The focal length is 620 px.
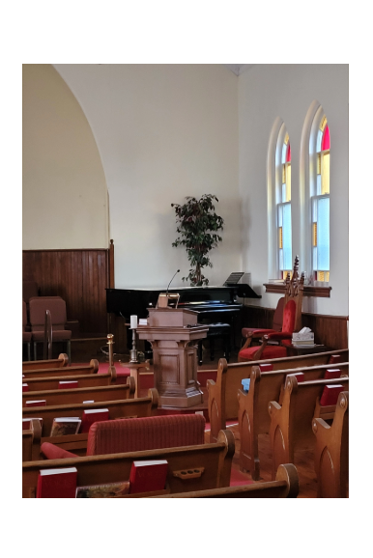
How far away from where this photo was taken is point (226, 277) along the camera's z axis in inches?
419

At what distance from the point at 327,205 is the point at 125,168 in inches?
143

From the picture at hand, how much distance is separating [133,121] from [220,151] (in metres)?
1.56

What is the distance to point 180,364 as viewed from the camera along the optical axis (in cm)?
580

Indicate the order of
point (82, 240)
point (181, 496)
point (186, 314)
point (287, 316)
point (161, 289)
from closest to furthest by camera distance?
point (181, 496), point (186, 314), point (287, 316), point (161, 289), point (82, 240)

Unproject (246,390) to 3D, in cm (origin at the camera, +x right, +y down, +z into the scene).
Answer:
(45, 83, 464)

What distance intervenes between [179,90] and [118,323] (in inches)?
159

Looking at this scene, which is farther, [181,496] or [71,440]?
[71,440]

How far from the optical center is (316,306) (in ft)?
26.6

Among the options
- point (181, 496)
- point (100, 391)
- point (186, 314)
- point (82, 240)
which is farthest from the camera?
point (82, 240)

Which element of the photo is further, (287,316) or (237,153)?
(237,153)

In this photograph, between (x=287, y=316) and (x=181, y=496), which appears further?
(x=287, y=316)

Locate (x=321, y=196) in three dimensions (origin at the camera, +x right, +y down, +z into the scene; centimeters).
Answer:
(178, -109, 825)

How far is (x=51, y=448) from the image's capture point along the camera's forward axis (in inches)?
114

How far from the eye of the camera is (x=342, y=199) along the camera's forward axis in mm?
7506

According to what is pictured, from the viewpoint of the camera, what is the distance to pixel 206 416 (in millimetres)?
5887

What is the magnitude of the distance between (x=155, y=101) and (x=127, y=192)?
159 cm

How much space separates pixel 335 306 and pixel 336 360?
8.01 ft

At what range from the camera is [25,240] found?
11310 millimetres

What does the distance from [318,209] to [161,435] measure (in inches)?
233

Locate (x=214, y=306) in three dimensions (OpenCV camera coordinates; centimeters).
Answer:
(39, 39, 886)

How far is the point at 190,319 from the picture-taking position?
5933mm

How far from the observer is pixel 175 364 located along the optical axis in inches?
230
